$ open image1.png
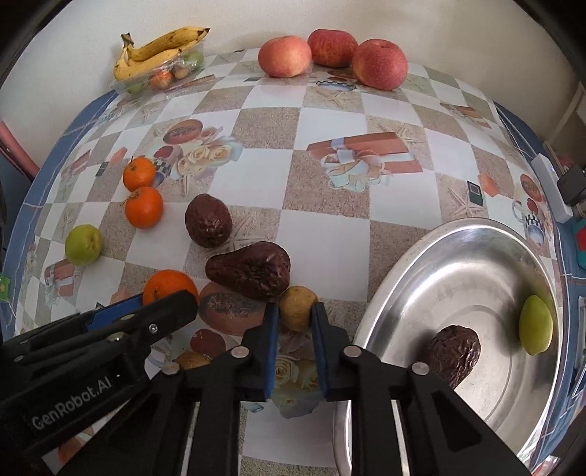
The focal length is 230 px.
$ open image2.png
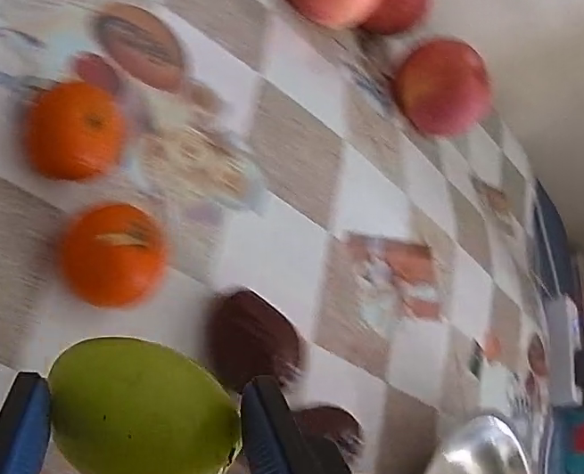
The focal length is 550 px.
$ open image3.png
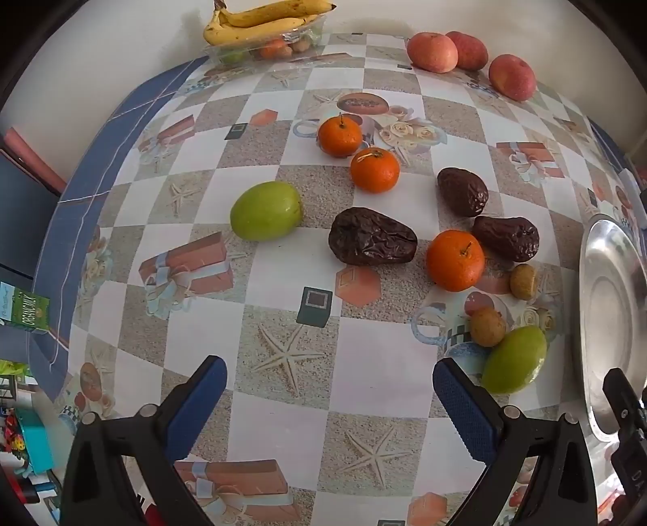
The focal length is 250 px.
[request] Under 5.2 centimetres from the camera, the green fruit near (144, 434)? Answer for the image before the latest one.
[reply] No
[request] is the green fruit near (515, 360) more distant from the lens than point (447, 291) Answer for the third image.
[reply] No
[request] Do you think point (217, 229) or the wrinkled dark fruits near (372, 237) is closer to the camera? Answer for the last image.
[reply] The wrinkled dark fruits near (372, 237)
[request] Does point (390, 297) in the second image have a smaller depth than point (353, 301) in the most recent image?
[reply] No
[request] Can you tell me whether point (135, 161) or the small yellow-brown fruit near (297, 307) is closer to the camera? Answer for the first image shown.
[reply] The small yellow-brown fruit near (297, 307)
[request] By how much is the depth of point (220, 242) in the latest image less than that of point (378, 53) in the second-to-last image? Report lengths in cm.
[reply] 25.2 centimetres
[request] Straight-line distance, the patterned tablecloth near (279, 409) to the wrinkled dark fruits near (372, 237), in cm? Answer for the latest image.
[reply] 12.4 centimetres
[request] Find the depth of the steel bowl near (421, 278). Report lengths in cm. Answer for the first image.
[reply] 13.3 centimetres
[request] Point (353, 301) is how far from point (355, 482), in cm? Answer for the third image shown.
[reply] 12.7 centimetres
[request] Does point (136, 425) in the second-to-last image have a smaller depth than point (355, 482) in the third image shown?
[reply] Yes
